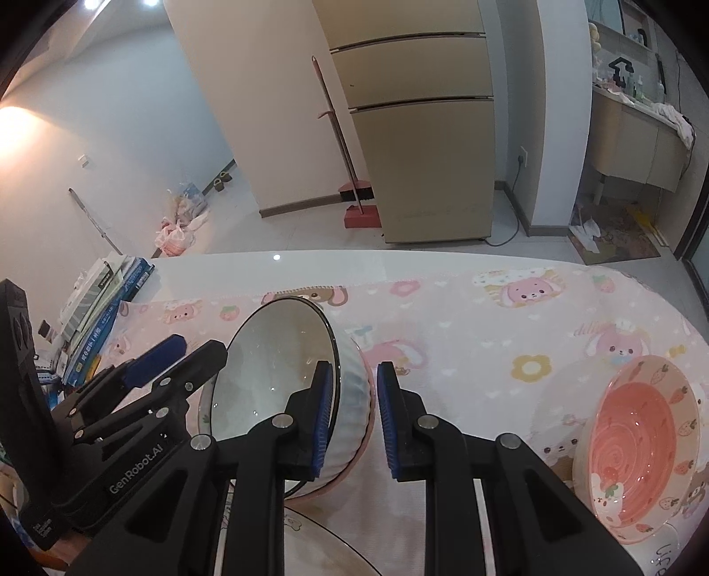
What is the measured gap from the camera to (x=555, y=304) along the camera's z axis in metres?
0.20

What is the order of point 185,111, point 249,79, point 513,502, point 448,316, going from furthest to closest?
point 185,111, point 249,79, point 448,316, point 513,502

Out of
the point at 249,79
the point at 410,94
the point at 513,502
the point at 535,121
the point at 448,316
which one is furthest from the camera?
the point at 249,79

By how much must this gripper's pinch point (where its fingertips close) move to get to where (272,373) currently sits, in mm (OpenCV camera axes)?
(-54, 12, 36)

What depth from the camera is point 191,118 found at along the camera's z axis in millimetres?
2203

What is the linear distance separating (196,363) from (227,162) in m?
3.73

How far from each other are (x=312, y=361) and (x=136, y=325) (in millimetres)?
373

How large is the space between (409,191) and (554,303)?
97.2 centimetres

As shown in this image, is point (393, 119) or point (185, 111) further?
point (185, 111)

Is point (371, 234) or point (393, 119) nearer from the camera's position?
point (393, 119)

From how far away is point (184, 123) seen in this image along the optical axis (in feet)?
6.98

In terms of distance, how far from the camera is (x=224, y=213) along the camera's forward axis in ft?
7.20

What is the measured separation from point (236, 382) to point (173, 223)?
9.056ft

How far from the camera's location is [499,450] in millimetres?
61

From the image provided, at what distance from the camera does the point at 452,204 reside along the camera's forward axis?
3.509ft

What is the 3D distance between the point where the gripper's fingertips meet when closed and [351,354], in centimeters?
1.1

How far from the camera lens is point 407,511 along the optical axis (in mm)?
137

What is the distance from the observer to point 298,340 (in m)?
0.16

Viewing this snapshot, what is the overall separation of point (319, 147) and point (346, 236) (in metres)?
0.55

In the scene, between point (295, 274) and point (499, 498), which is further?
point (295, 274)

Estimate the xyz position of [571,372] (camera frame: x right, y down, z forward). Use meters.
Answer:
(0.174, 0.059, 0.161)

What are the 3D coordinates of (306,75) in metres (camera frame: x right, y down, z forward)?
(-0.241, -1.132, 1.017)

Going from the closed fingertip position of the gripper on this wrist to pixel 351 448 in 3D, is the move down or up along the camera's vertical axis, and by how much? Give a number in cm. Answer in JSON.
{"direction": "down", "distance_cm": 3.6}

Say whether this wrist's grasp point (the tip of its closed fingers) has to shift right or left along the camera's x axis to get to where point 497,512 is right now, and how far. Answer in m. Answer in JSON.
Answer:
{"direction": "right", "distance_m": 0.036}

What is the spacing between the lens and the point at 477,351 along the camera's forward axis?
19.8 centimetres

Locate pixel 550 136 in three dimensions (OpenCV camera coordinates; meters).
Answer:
(0.806, -0.667, 0.751)

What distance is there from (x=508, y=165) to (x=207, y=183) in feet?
10.05
